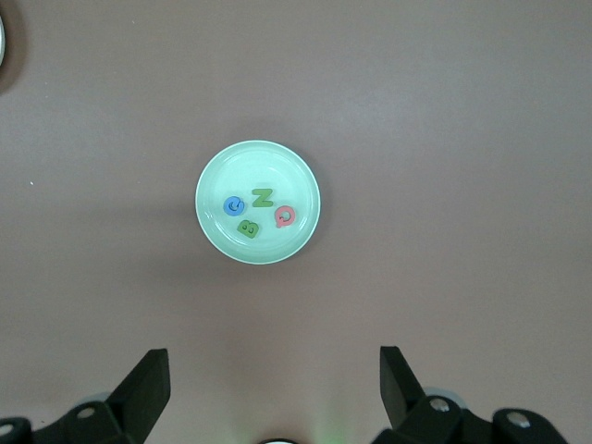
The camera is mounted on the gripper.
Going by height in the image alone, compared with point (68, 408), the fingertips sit higher.
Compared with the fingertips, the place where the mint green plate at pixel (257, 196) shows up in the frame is higher.
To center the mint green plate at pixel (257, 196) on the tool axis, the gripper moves 5.1 cm left and 5.4 cm up.
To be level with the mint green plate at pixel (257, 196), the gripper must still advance 43.2 cm.
